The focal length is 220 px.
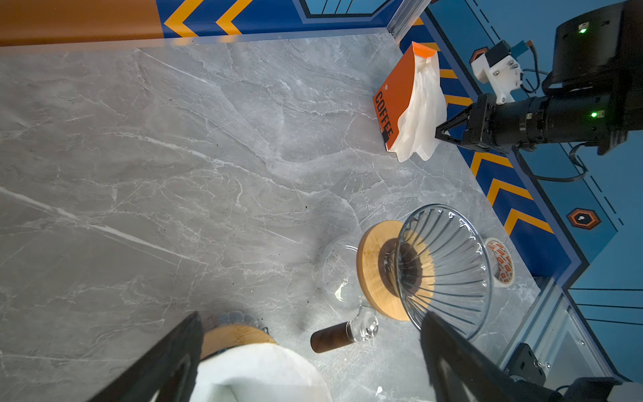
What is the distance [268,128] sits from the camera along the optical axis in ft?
1.251

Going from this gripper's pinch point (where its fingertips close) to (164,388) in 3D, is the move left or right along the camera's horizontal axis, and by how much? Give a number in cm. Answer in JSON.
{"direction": "left", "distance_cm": 4.6}

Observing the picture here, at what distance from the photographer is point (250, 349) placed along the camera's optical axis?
0.124 meters

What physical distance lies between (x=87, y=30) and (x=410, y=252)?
52.4cm

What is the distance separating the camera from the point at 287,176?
0.368 meters

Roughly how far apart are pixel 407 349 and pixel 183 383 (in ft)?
1.240

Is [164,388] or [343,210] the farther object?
[343,210]

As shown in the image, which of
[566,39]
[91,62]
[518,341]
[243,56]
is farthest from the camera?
[518,341]

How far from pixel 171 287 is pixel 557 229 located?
0.774 meters

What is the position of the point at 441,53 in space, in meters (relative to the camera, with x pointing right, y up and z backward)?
(0.337, 0.352, -0.592)

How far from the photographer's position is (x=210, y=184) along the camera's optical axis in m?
0.320

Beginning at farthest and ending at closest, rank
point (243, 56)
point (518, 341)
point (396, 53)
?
point (396, 53) → point (518, 341) → point (243, 56)

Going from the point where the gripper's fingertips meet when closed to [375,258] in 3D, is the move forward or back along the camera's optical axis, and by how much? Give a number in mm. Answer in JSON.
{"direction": "forward", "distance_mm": 149}

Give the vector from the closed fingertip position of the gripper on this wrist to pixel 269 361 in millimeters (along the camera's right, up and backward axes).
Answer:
(-26, -45, -47)

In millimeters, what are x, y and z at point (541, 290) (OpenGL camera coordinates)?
(532, -205, -526)

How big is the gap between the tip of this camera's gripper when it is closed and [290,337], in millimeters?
242

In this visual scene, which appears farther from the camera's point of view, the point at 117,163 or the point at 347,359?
the point at 347,359

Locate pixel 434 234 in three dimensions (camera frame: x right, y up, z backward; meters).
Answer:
(0.125, -0.036, -0.231)

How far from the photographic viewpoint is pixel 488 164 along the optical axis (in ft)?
1.933

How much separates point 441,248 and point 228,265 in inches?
10.11

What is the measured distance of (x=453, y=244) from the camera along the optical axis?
0.752 ft

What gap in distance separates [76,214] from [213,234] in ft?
0.479

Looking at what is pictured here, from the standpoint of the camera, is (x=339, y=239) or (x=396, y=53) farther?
(x=396, y=53)

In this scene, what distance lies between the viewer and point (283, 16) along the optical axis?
1.509ft

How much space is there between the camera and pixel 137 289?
0.256 metres

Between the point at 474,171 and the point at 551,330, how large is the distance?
1.216 ft

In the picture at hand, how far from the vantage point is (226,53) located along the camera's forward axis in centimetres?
39.5
